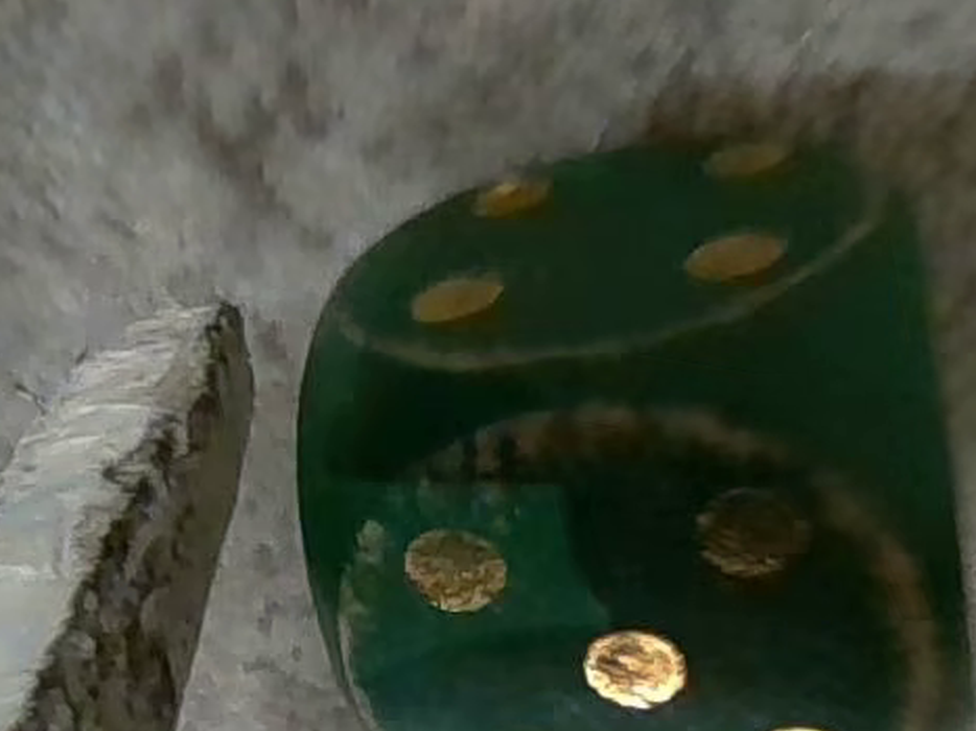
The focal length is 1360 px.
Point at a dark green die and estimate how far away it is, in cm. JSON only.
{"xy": [632, 521], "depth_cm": 9.6}
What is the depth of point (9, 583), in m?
0.089
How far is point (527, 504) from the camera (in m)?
0.097
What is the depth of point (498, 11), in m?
0.133
